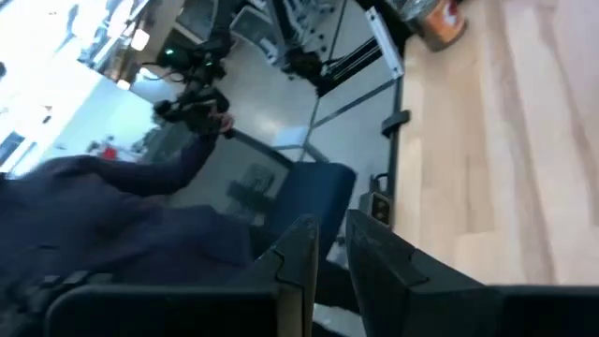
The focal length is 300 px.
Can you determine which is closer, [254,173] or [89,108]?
[254,173]

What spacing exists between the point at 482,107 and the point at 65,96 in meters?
3.266

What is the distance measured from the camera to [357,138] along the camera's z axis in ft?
7.188

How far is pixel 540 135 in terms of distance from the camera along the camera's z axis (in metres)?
0.346

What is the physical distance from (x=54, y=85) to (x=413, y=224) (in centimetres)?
328.1

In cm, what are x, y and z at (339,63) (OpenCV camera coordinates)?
(10.4, -29.6, 84.1)

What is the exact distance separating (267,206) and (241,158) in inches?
10.42

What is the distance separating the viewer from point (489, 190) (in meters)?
0.362

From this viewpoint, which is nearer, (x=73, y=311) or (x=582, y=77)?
(x=73, y=311)

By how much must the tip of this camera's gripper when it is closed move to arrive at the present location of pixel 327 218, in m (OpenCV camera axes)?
(0.083, 0.158, 1.018)

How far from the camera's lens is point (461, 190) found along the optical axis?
39.1 centimetres

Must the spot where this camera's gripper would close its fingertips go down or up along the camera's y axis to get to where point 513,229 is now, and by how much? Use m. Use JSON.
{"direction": "down", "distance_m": 0.045}

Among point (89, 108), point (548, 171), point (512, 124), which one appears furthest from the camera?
point (89, 108)

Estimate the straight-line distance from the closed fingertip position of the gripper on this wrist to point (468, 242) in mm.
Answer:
312

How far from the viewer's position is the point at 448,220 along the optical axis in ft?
1.268

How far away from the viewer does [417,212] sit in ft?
1.409

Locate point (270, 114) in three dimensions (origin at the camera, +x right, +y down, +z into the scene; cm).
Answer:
(-34.0, -60.0, 329.0)

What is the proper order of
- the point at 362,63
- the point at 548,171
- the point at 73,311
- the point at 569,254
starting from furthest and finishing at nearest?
1. the point at 362,63
2. the point at 548,171
3. the point at 569,254
4. the point at 73,311

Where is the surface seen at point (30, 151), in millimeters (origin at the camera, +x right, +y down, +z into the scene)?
(-2306, -165, 2572)

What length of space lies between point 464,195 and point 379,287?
1.196 ft

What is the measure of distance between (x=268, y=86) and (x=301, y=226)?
3.585 meters

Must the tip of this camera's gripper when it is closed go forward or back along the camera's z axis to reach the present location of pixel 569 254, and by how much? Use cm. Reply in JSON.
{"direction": "forward", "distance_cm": 16.7}

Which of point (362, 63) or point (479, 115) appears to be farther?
point (362, 63)

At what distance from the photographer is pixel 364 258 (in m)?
0.084

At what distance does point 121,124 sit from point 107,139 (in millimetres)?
172

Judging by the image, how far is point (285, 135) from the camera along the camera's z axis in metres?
1.340

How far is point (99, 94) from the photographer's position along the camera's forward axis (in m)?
2.539
